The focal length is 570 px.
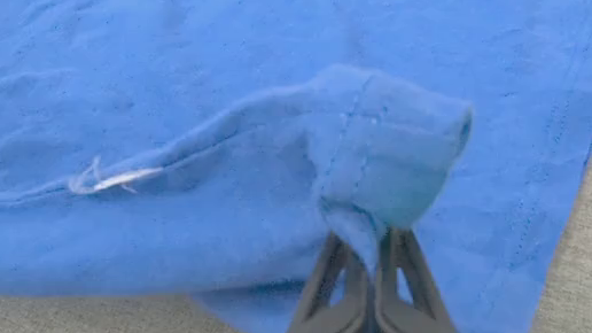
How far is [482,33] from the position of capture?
263 millimetres

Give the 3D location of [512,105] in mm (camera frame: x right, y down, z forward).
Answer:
(93, -26, 234)

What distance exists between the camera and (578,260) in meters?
0.193

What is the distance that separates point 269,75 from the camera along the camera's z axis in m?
0.269

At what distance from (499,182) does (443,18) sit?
0.099 m

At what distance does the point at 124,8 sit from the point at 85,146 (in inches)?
3.70

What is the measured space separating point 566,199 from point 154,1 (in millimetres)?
233

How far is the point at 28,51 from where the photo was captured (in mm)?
314

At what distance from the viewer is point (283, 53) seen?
0.277m

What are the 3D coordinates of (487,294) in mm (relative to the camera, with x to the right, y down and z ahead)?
(66, 45, 190)

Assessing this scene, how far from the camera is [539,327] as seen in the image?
0.605 feet

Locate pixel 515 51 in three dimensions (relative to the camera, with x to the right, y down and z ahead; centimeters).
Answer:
(10.2, -5.4, 25.3)

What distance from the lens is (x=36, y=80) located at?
0.295m

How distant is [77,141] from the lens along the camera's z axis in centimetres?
26.4

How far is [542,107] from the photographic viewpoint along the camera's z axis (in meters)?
0.230
